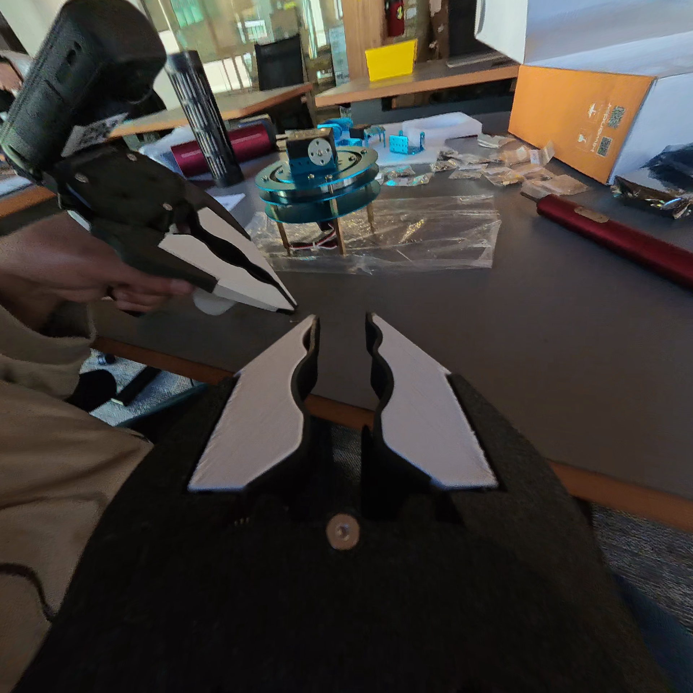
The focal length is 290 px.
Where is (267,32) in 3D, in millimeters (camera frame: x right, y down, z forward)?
(-964, -3856, 3572)

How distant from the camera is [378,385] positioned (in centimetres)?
10.8

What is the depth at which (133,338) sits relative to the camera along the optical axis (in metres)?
0.260

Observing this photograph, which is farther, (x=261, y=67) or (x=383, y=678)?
(x=261, y=67)

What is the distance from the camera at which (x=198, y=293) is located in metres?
0.230

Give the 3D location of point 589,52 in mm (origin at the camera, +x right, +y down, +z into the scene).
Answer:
(366, -442, 437)

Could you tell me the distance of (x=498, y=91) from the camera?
1112 millimetres

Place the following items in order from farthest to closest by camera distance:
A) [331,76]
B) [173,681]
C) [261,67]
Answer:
[331,76] > [261,67] > [173,681]

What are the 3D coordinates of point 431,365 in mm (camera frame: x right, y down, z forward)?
(29, 6, 98)

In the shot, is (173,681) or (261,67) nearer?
(173,681)

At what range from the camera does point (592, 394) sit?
0.519 feet

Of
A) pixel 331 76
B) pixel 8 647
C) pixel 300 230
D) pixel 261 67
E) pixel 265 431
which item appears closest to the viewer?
pixel 265 431

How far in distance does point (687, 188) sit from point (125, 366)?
5.891 feet

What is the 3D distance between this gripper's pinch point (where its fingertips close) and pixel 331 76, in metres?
4.879

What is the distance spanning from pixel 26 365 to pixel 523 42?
0.731 m

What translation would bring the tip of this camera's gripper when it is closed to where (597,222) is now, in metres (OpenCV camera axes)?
(0.210, -0.089, 0.090)

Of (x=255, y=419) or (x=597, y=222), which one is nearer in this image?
(x=255, y=419)

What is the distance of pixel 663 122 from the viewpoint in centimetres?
27.0

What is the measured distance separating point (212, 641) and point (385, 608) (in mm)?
24

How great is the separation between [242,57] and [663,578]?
19.064ft

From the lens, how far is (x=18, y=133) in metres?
0.160

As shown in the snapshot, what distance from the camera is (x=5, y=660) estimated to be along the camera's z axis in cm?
11.5

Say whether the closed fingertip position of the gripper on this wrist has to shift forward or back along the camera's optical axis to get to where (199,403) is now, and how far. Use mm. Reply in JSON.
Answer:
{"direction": "back", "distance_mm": 69}

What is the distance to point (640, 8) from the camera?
0.523m

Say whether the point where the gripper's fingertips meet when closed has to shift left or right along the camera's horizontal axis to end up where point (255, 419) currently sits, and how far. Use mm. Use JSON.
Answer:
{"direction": "left", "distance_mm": 24}

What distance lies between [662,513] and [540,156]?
17.13 inches

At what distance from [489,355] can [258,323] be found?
17.9 cm
